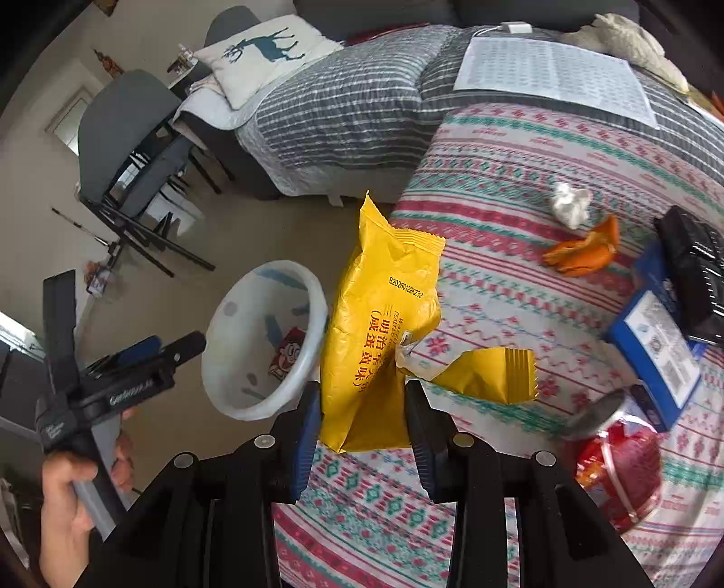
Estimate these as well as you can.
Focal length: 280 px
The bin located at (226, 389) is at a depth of 30.7 centimeters.
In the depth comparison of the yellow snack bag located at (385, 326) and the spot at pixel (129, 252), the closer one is the yellow snack bag located at (385, 326).
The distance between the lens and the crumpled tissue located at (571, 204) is 17.0 centimeters.
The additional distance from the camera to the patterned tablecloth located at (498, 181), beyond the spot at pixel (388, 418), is 10.6 centimeters.
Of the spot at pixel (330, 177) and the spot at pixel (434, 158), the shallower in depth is the spot at pixel (434, 158).
